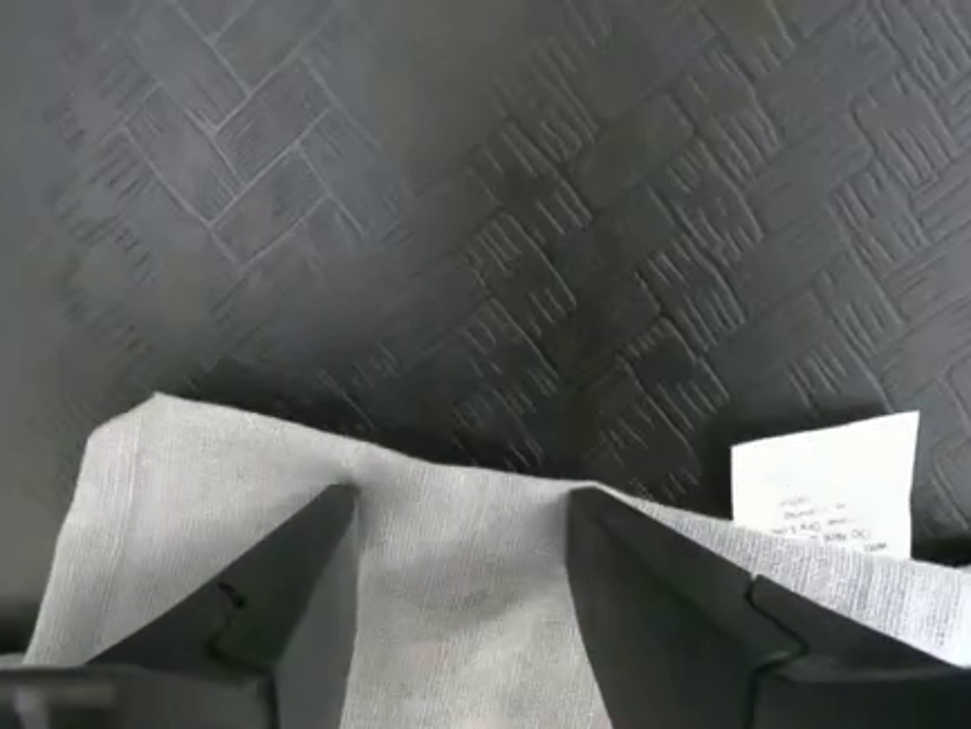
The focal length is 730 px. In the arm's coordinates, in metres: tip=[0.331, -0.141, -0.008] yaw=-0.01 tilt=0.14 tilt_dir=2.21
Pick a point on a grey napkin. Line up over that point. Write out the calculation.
Grey napkin: pixel (438, 606)
Spot straight below the gripper: (483, 525)
Offset right in the picture ≈ -0.006 m
Offset up in the picture ≈ -0.012 m
Picture right, in the arm's axes = (cos(yaw), sin(yaw)) = (cos(-0.01), sin(-0.01)) = (1.000, -0.010)
Picture up, in the arm's axes = (-sin(yaw), cos(yaw)) = (0.010, 1.000)
Move = offset right * picture right + offset up * picture up = -0.006 * (1.000, -0.010) + (-0.012) * (0.010, 1.000) = (-0.006, -0.012) m
New position = tip + move = (0.331, -0.141) + (-0.006, -0.012) = (0.325, -0.153) m
Distance to move = sqrt((-0.006)^2 + (-0.012)^2) = 0.013 m
Already lined up (within 0.02 m)? 0.013 < 0.02, so yes
